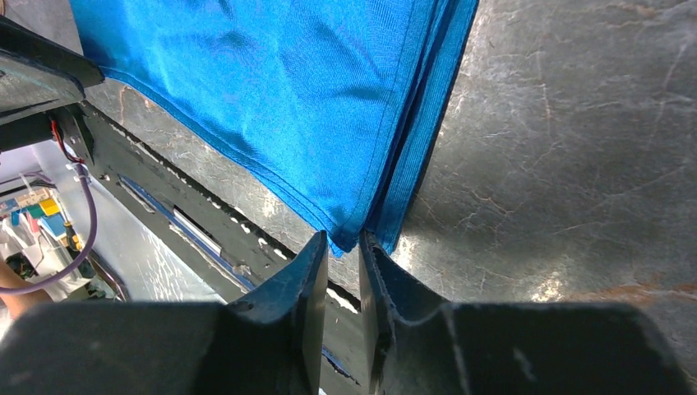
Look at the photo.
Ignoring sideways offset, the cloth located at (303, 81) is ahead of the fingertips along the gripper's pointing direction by 2 in.
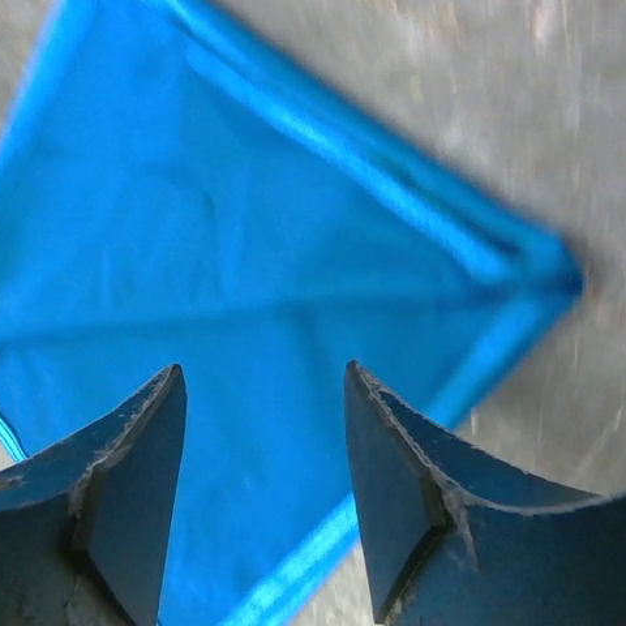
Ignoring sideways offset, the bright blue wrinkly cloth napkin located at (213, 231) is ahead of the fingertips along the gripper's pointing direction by 3 in.
